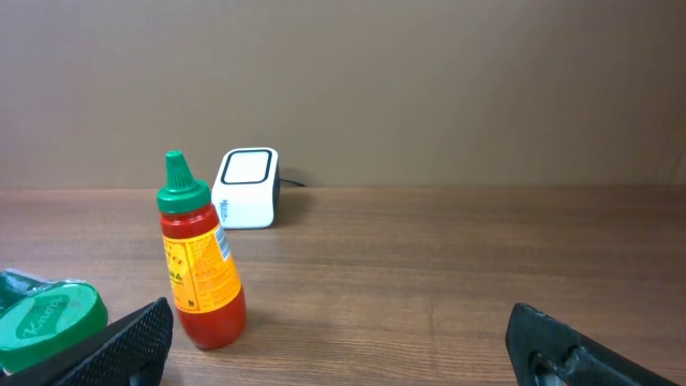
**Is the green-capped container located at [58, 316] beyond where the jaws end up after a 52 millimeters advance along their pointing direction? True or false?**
True.

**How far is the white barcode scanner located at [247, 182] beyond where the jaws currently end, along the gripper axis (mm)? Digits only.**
401

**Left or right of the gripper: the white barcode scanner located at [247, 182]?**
left

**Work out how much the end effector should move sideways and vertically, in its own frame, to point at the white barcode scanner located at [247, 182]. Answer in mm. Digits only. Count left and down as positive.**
[140, 130]

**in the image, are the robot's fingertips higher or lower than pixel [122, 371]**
Higher.

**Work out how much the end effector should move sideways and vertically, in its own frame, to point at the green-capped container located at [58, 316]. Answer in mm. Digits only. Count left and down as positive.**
[205, 116]

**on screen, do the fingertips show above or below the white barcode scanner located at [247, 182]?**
Below.

